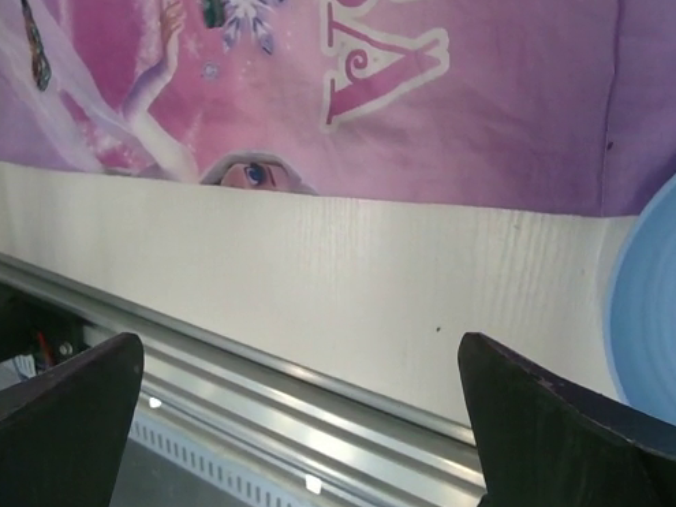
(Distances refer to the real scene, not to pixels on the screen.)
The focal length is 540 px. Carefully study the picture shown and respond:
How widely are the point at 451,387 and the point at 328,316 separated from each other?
0.093 m

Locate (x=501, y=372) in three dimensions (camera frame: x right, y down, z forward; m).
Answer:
(0.036, 0.026, 0.119)

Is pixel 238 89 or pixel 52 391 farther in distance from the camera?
pixel 238 89

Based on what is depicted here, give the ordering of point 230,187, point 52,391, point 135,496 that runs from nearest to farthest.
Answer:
point 52,391 < point 230,187 < point 135,496

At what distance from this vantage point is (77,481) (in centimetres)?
10.3

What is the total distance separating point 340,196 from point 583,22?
0.153 metres

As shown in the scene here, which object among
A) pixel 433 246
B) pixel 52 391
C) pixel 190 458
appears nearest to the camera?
pixel 52 391

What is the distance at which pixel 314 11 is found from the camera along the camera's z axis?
30.5 centimetres

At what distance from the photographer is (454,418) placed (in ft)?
1.106

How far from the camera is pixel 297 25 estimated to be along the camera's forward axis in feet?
1.025

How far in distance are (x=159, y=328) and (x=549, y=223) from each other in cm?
33.4

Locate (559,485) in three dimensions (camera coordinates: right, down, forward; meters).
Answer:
(0.038, 0.040, 0.093)

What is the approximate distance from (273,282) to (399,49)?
17.8 centimetres

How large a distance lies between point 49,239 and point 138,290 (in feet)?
0.432

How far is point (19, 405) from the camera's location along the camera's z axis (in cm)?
8.8

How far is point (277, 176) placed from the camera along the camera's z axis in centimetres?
34.6

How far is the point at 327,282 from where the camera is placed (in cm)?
35.8

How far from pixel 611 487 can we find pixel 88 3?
0.449 metres

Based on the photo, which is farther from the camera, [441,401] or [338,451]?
[338,451]

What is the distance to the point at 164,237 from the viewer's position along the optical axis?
1.408 feet

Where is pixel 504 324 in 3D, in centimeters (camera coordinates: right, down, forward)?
(9.3, 4.0, 30.4)

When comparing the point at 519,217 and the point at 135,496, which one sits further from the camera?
the point at 135,496

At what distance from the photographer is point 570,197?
0.862ft
